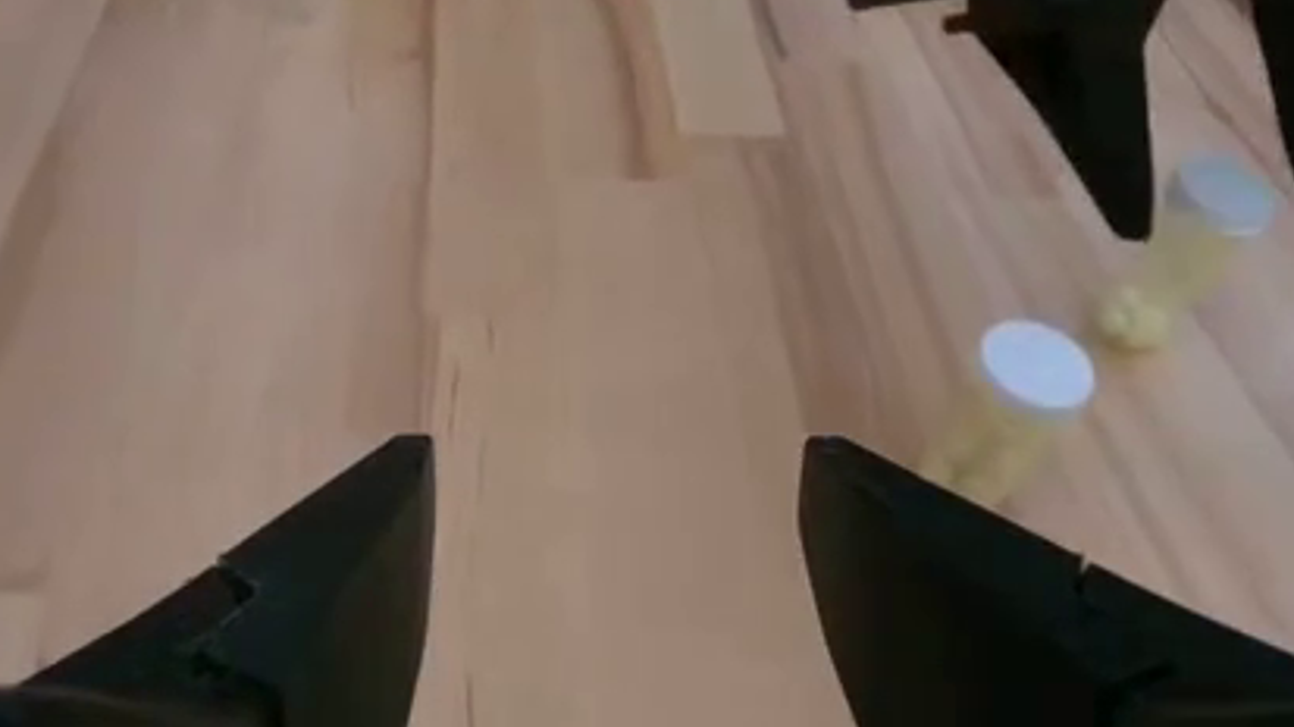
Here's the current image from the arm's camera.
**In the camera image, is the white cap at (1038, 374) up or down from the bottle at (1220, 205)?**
down

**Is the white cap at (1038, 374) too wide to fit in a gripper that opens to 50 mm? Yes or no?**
no

